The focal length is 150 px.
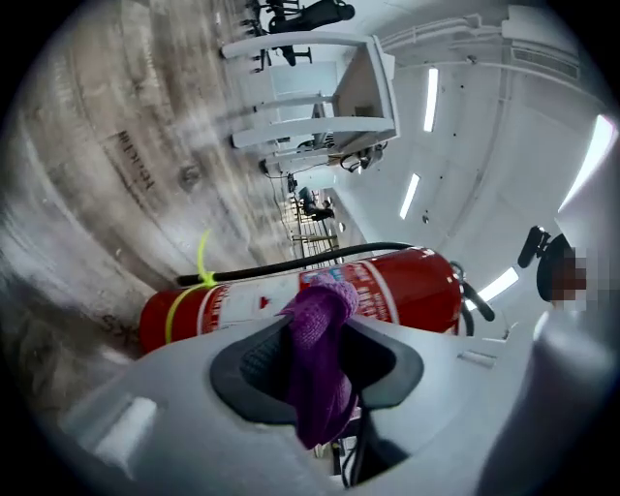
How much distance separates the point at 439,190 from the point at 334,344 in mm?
4155

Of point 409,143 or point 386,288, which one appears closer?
point 386,288

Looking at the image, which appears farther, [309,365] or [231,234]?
[231,234]

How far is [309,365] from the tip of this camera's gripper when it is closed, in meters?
0.041

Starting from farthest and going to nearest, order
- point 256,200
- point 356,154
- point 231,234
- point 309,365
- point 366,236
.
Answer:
point 366,236, point 356,154, point 256,200, point 231,234, point 309,365

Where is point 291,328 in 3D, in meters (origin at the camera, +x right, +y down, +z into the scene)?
(-0.014, 0.057, 0.089)

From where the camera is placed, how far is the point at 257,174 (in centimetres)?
84.5

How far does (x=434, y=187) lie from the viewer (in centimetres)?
281.8

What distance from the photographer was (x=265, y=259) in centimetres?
80.2

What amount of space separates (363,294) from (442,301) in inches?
3.70

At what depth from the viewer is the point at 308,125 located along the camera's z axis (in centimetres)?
50.4

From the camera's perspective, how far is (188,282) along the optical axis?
201 millimetres

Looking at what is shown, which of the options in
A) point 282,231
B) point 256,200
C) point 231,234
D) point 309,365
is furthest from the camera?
point 282,231

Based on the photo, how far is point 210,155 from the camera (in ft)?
1.099

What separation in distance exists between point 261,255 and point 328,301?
0.689 m

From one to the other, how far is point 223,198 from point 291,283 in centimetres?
40.2

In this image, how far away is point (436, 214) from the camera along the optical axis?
9.481 ft

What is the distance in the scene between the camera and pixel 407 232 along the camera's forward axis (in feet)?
13.073

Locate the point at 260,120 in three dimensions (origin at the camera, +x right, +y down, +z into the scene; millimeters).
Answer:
(-463, -1094, 1038)

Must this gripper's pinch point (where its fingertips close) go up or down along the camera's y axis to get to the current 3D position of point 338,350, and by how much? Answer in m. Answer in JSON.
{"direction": "down", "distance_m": 0.022}

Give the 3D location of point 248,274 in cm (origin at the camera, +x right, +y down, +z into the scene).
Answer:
(-9.6, 4.7, 20.9)

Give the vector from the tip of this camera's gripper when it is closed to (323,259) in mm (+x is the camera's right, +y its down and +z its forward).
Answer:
(9, -29, 117)

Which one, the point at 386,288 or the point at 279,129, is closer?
the point at 386,288

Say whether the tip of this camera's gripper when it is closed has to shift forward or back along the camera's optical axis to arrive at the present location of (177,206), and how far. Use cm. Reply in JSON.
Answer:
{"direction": "forward", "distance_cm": 10.8}

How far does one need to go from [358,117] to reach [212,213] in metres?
0.674

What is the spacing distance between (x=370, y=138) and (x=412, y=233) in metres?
4.041

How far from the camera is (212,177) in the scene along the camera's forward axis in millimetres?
349
